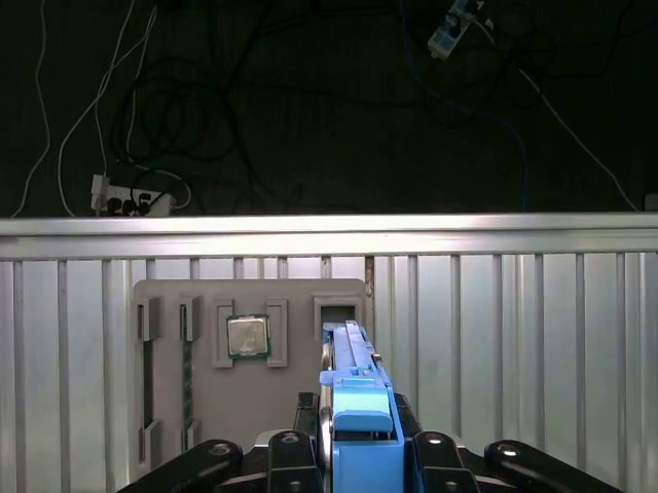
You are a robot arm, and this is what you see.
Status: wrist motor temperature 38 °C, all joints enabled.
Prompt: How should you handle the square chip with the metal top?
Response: Grip it gently by its edges and avoid touching or pressing on its underside.

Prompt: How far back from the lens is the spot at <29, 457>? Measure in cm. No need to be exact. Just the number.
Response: 36

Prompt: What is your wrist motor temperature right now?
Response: My wrist motor temperature is 38 °C.

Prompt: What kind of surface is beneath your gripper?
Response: It is a silvery metal surface with long parallel grooves.

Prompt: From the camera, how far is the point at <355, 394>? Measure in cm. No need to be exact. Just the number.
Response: 13

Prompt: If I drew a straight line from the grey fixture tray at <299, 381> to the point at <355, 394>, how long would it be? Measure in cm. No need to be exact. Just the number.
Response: 24

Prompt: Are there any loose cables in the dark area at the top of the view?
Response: Yes, several cables lie in the dark area beyond the metal edge.

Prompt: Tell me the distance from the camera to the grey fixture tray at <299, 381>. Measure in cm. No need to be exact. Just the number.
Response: 36

